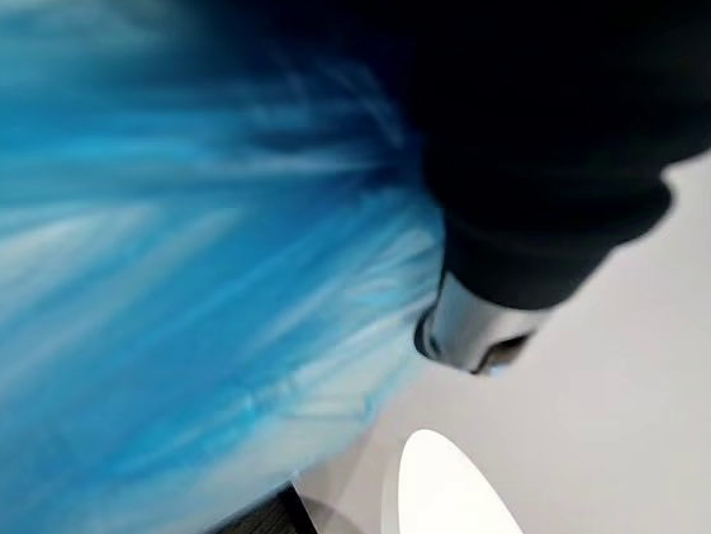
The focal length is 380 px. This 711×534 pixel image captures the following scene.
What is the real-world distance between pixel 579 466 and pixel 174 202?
912 mm

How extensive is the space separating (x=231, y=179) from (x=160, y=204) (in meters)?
0.030

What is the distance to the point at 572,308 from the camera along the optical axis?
31.26 inches

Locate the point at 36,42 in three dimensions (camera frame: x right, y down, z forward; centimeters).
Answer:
(-10.2, -7.2, 12.2)

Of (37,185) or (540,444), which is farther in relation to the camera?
(540,444)

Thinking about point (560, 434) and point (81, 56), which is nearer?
point (81, 56)

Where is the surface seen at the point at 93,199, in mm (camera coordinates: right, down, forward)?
(-101, -26, 146)

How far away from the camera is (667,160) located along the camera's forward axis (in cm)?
12.9

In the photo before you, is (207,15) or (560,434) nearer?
(207,15)

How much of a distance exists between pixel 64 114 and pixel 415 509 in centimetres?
38.0

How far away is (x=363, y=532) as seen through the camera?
85.9 cm

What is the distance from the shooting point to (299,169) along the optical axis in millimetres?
169

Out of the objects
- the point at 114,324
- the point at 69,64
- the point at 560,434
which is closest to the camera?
the point at 69,64

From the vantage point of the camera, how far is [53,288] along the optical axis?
0.500 ft

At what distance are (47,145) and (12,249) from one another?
0.042m

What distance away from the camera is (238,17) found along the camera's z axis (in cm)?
14.3

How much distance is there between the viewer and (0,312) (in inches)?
5.76

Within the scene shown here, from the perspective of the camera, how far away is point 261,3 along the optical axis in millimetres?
144

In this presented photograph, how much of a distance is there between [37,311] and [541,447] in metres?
0.889

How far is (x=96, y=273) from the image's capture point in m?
0.157

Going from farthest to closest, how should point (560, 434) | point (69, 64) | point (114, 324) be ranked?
point (560, 434)
point (114, 324)
point (69, 64)

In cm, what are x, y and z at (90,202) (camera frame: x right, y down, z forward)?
(-10.2, -2.5, 14.6)

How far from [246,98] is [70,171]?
2.79 inches
